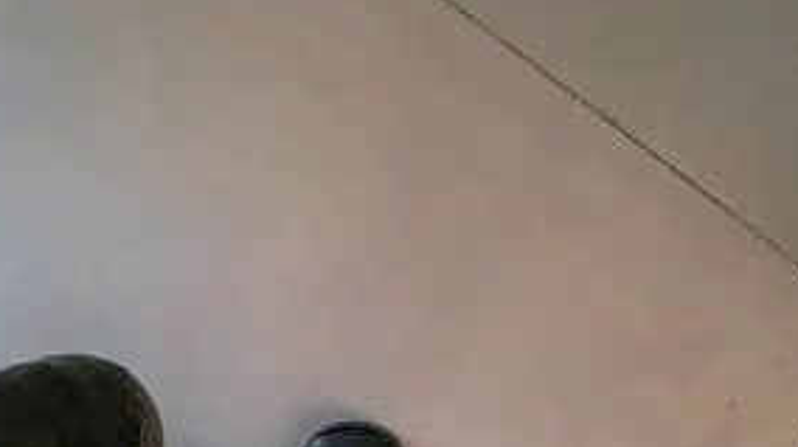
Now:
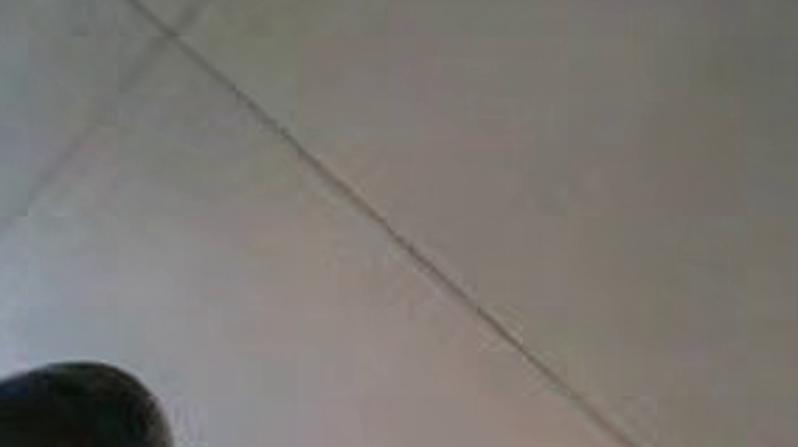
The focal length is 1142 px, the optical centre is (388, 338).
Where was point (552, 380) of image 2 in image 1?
[469, 18]
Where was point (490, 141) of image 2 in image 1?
out of view
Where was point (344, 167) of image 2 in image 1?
out of view
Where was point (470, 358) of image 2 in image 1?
[384, 3]
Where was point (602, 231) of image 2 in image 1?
out of view
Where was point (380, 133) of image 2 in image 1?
out of view
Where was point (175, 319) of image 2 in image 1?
out of view
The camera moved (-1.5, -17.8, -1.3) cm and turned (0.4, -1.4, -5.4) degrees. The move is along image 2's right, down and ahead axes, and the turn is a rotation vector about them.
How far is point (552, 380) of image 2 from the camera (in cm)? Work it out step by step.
Same point in image 1: (469, 18)
Lens distortion: small
With the camera's turn undone = (469, 18) rotated by (-0.4, 1.4, 5.4) degrees = (526, 36)
Parallax in y = 36 − 380 = -344 px
Pixels from centre = 36 − 338 = -302 px
Depth = (focal length × move down − pixels from centre × move ahead) ÷ parallax = (1142 × (-17.8) − (-302) × (-1.3)) ÷ (-344) = (-20327.6 − 392.6) ÷ (-344) = -20720.2 ÷ (-344) = 60.2 cm
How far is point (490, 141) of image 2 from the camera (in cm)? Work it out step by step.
Same point in image 1: out of view, so can't triangulate
Depth by eye ≈ 60.3 cm
